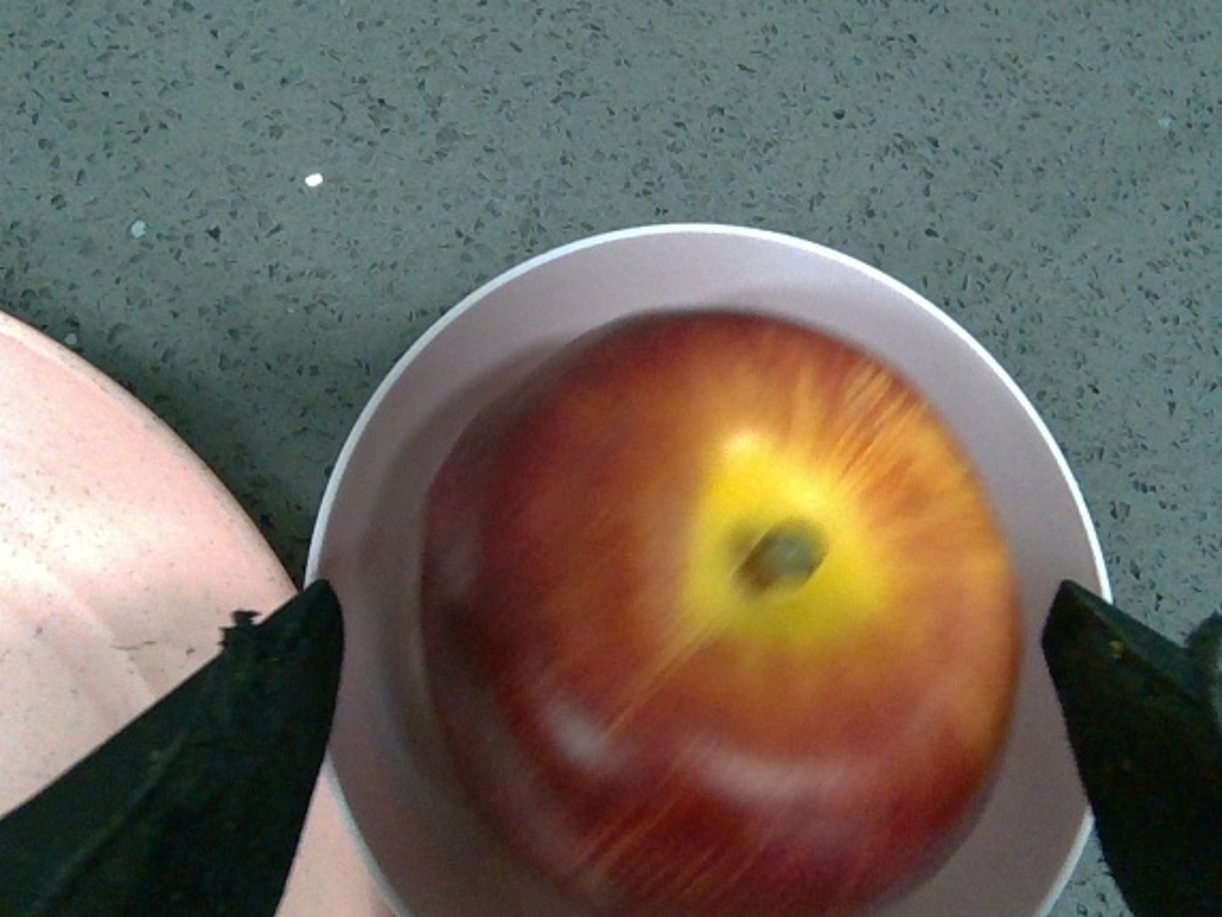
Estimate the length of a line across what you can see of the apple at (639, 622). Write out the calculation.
Real size: about 7.0 cm
Edge pixels: (421, 622), (1017, 622)
Apparent size = 1017 - 421 = 596 px
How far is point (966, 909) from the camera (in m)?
0.11
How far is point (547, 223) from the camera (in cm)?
18.3
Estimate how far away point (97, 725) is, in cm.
13.5
